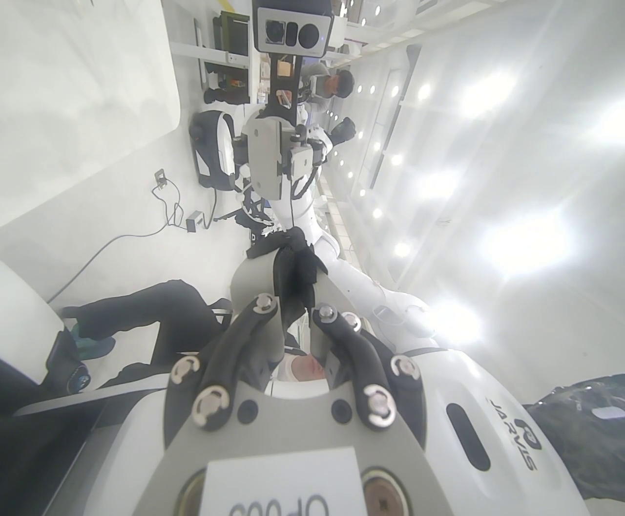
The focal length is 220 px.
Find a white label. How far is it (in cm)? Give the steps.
Pixel: (320, 483)
Endpoints: (205, 481), (360, 481)
Size in the image = 360 - 205 = 155 px
Actual size ≈ 3.5 cm
Depth = focal length · actual size / size in the image = 220 · 3.5 / 155 = 5.0 cm
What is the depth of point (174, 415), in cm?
6.4
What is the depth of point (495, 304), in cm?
385.8
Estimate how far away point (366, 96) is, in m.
6.056
